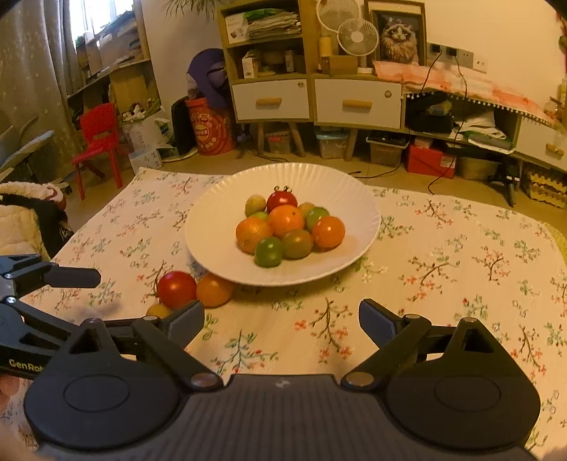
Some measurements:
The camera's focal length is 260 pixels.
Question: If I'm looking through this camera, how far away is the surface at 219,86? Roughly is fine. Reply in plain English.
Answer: 112 cm, roughly.

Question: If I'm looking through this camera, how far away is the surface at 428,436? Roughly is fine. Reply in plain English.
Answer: 3 cm, roughly.

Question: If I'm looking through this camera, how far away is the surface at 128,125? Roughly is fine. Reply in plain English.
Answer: 130 cm, roughly.

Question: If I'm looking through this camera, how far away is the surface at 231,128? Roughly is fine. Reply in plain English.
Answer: 134 cm, roughly.

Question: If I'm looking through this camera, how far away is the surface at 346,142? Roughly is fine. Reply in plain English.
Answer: 110 cm, roughly.

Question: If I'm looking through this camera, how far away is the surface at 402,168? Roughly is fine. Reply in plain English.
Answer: 105 cm, roughly.

